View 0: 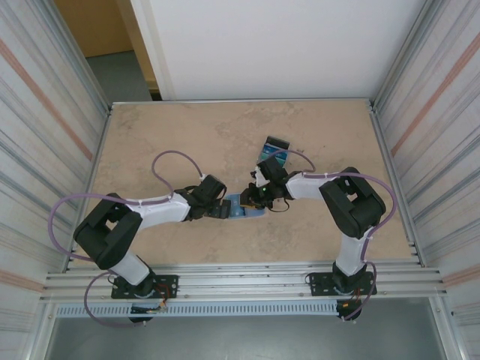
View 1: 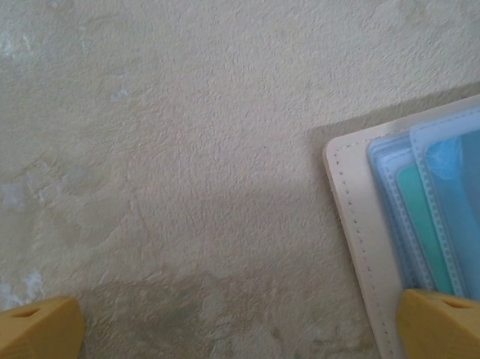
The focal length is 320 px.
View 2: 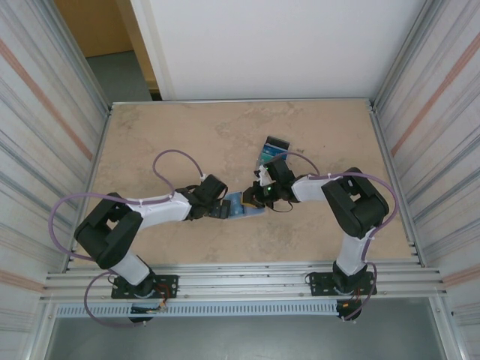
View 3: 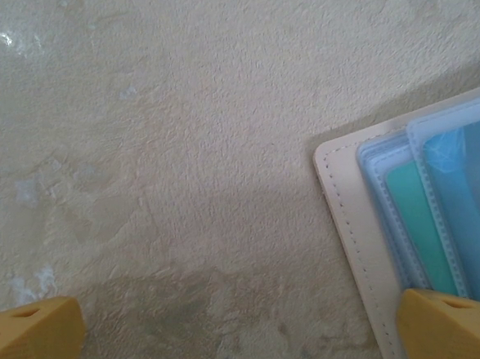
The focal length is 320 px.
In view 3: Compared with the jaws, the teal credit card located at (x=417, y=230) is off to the right.
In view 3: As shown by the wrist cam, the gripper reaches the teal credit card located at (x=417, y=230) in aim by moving up.
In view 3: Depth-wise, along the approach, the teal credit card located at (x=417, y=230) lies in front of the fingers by 1 cm.
